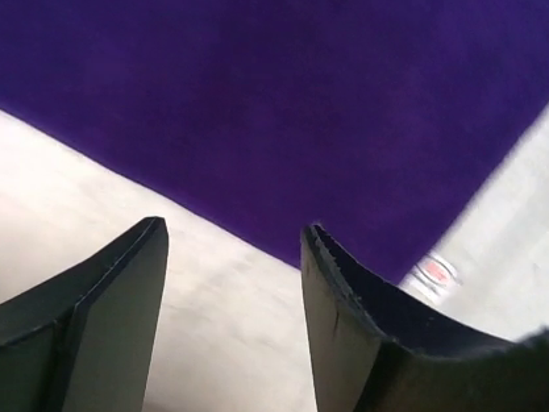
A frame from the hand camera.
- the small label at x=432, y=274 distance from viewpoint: 302 millimeters
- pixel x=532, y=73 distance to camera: 253 millimeters
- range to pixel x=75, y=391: 78 millimeters
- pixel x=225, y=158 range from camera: 261 millimeters
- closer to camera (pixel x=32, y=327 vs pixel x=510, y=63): pixel x=32, y=327
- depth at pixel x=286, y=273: 294 millimeters
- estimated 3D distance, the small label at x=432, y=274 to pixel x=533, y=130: 95 millimeters
